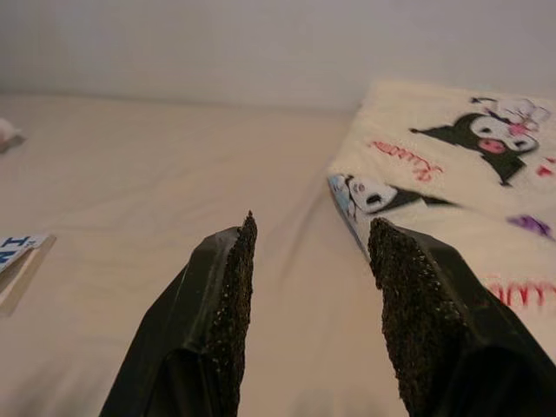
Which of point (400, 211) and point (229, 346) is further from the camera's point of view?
point (400, 211)

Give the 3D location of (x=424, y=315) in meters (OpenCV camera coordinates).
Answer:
(0.029, 0.022, 0.070)

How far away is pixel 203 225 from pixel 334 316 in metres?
0.271

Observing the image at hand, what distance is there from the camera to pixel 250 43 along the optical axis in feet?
2.834

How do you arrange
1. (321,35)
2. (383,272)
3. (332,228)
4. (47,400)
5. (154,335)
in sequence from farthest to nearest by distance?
(321,35), (332,228), (47,400), (383,272), (154,335)

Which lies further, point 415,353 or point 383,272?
point 383,272

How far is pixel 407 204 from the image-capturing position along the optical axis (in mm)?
455

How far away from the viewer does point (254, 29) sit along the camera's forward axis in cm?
84.6

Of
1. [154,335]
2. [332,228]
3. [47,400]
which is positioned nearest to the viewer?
[154,335]

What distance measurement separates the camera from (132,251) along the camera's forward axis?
0.567 meters

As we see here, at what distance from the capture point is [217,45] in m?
0.884

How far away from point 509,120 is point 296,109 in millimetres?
472

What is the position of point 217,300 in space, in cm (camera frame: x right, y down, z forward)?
(-1.1, 1.7, 6.6)

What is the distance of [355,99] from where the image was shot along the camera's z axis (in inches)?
34.24

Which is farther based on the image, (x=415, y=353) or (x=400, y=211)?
(x=400, y=211)

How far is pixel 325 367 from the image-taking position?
15.55 inches

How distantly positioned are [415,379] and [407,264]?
0.078ft

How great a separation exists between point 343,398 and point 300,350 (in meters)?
0.069

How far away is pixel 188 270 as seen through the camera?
0.074 metres

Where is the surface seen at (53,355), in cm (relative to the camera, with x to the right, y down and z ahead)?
(-27.8, 18.7, 44.1)

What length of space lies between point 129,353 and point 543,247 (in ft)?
1.423

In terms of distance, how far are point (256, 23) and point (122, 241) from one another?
0.588 m

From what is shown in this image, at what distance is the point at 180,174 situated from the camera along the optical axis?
0.759m
